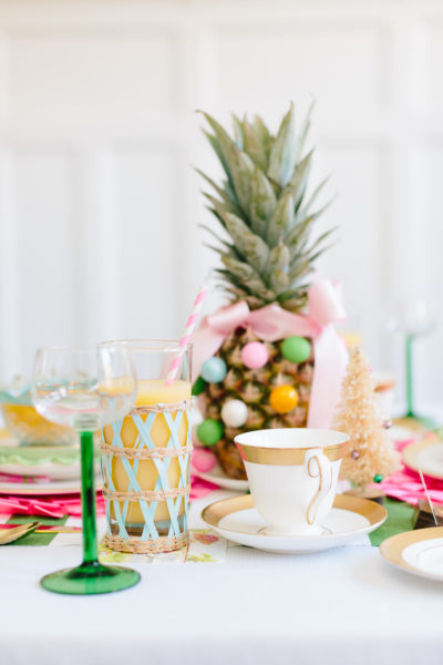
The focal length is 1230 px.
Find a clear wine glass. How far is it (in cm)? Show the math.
Location: (85, 411)
Opposite edges: (83, 347), (90, 593)
Apparent size = √((90 − 83)² + (593 − 347)²) = 246 px
Actual size ≈ 17.1 cm
Distance = focal length × actual size / apparent size = 1230 × 17.1 / 246 = 85.5 cm
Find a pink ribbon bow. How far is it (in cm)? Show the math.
Location: (281, 329)
Opposite edges: (205, 317), (347, 358)
Apparent size = √((347 − 205)² + (358 − 317)²) = 148 px
Actual size ≈ 13.8 cm
Distance = focal length × actual size / apparent size = 1230 × 13.8 / 148 = 114.7 cm
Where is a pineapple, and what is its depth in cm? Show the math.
Location: (263, 264)
Opposite edges: (243, 477), (263, 121)
Apparent size = √((263 − 243)² + (477 − 121)²) = 357 px
Actual size ≈ 33.8 cm
Distance = focal length × actual size / apparent size = 1230 × 33.8 / 357 = 116.5 cm
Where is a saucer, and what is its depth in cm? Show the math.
Location: (335, 525)
Opposite edges: (206, 523), (383, 521)
Apparent size = √((383 − 206)² + (523 − 521)²) = 177 px
Actual size ≈ 13.7 cm
Distance = focal length × actual size / apparent size = 1230 × 13.7 / 177 = 95.2 cm
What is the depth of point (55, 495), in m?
1.083
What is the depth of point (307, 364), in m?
1.144
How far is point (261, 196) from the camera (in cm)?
115.8
